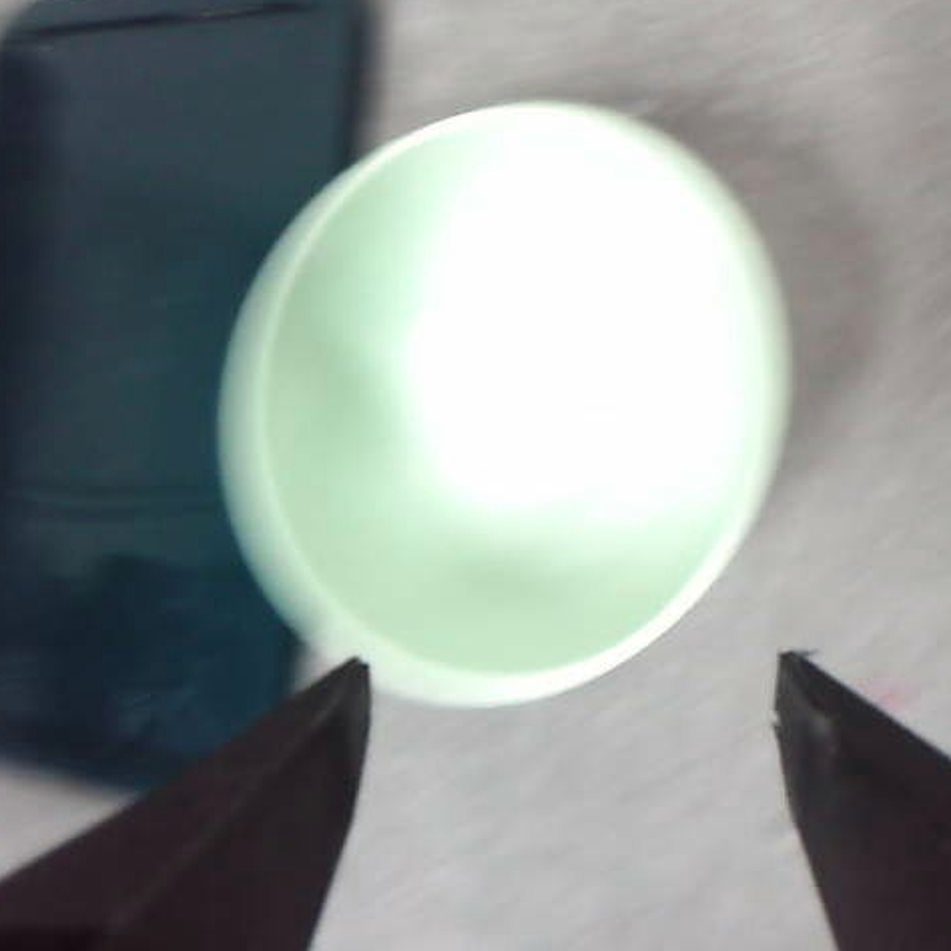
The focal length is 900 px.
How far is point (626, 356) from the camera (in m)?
0.260
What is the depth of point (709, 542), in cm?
20.7
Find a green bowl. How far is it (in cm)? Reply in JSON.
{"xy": [504, 384], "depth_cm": 27.3}
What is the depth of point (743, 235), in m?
0.251
